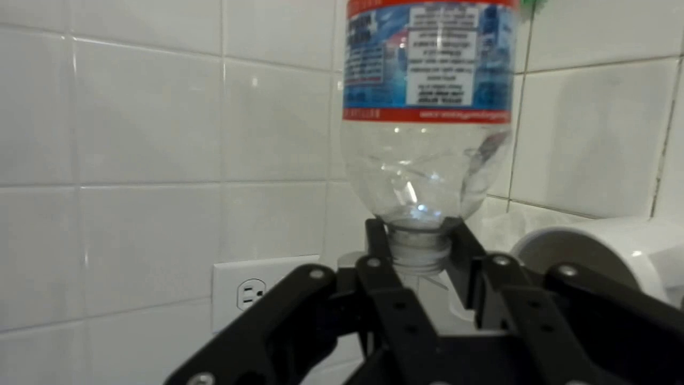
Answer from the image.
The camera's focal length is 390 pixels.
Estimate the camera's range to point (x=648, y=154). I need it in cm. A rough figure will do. It's roughly 25 centimetres from the lens.
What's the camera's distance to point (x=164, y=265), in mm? It's 342 millimetres away.
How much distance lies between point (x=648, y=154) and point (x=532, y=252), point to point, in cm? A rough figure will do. approx 11 centimetres
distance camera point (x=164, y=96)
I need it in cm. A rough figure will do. It's about 32 centimetres away.
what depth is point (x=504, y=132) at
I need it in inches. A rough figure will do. Approximately 5 inches.
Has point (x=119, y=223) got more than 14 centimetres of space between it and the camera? yes
